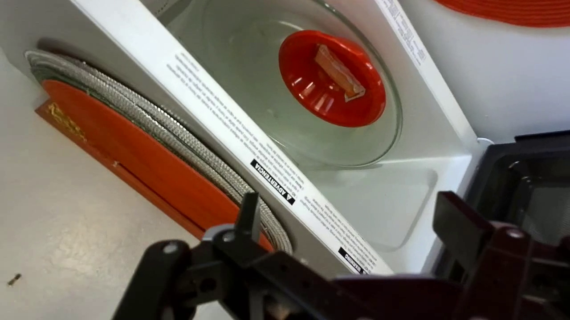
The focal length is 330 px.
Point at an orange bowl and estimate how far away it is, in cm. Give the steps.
Location: (307, 89)
Edge pixels: (278, 63), (386, 96)
Size in the image = √((386 - 278)² + (96 - 63)²) = 113 px
True size ≈ 14.6 cm
Depth = focal length × true size / size in the image = 330 × 14.6 / 113 = 42.6 cm
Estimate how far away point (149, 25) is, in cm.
22.7
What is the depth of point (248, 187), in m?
0.284
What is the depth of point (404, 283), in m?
0.094
